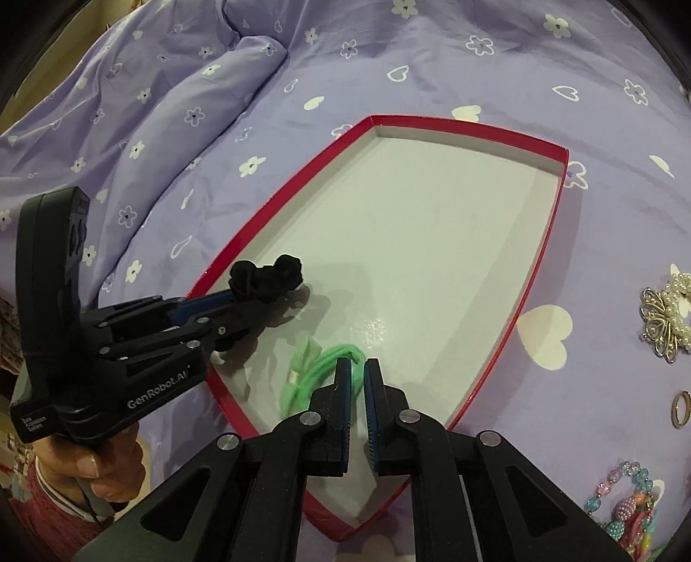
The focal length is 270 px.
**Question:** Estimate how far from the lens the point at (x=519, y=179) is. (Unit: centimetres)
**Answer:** Close to 17 centimetres.

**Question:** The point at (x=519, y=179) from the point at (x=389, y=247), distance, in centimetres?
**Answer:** 12 centimetres or so.

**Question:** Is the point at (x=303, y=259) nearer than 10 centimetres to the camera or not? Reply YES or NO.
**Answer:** NO.

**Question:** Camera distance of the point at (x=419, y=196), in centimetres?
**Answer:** Close to 19 centimetres.

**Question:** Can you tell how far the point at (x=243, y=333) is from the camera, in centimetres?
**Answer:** Approximately 17 centimetres.

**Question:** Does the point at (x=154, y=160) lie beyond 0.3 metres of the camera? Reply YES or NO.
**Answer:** YES.

